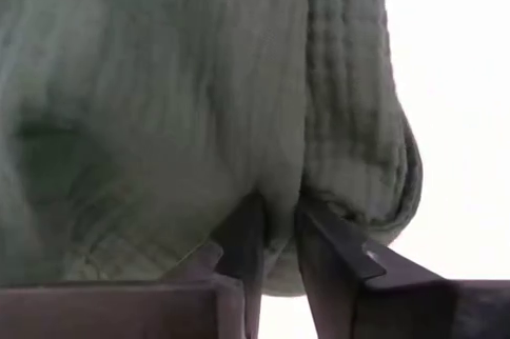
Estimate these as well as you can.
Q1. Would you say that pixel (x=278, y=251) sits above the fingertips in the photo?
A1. no

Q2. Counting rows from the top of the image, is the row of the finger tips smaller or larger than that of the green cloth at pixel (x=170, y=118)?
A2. larger

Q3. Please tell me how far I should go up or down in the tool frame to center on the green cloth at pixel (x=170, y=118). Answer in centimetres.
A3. up: 2.9 centimetres

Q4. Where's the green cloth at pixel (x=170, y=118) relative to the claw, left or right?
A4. left

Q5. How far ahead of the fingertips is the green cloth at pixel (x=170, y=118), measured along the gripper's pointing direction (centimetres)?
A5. 0.8 centimetres

